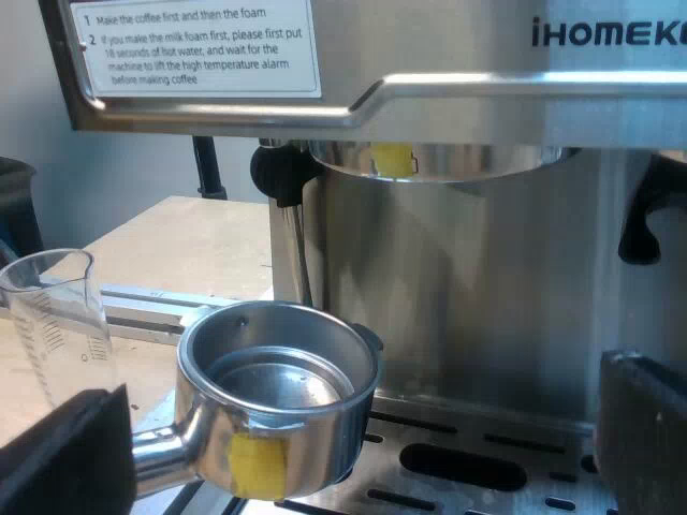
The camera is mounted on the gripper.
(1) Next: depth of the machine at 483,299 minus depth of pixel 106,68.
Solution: Around 11.8 centimeters.
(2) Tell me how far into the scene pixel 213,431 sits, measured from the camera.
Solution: Around 18.0 centimeters.
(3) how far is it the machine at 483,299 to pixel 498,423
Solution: Around 6.2 centimeters.
